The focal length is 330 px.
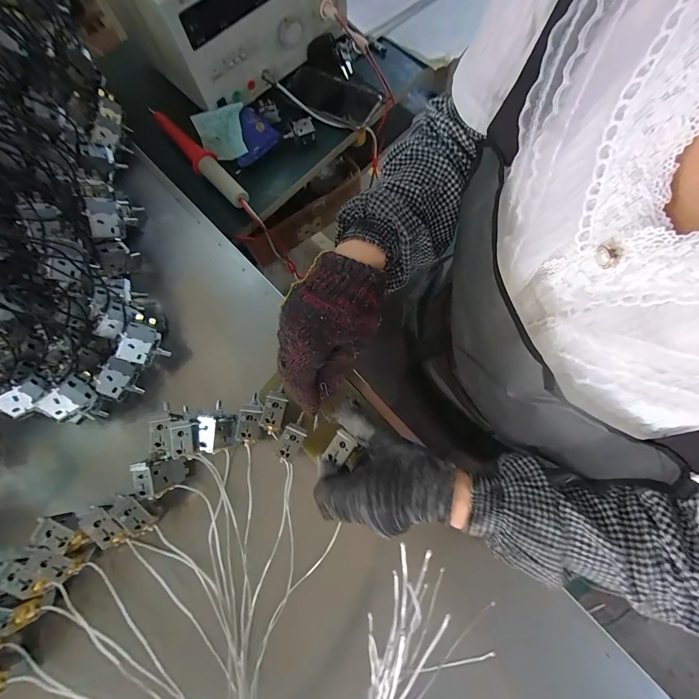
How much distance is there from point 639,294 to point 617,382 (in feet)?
0.164

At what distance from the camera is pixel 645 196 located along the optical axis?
6.60 inches

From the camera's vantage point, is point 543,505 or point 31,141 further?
point 31,141

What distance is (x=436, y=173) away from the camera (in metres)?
0.317

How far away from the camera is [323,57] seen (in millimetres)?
614

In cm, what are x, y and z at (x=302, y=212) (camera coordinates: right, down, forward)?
(-9.3, -26.8, 64.8)

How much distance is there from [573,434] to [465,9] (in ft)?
2.711

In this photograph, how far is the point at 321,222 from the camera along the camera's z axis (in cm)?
71.0

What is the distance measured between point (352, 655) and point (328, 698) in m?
0.049

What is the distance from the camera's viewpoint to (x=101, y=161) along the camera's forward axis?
456 mm

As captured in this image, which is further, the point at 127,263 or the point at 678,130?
the point at 127,263

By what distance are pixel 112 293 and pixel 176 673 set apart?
41.9 centimetres

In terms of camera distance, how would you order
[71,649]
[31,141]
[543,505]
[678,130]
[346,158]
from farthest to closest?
[346,158] → [31,141] → [71,649] → [543,505] → [678,130]

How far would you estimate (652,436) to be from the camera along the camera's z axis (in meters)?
0.185

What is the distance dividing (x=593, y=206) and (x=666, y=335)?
0.076 metres

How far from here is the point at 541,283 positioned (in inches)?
8.41

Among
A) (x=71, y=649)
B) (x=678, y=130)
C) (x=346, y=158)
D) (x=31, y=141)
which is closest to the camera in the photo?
(x=678, y=130)

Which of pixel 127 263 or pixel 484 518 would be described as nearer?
pixel 484 518

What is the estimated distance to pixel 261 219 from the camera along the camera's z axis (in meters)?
0.566

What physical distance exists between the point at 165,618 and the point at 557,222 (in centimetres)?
52.6

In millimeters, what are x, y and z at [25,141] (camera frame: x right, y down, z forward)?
(-379, -243, 390)

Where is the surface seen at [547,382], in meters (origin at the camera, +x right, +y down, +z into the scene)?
(0.119, 0.020, 0.200)

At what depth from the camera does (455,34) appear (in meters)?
0.644
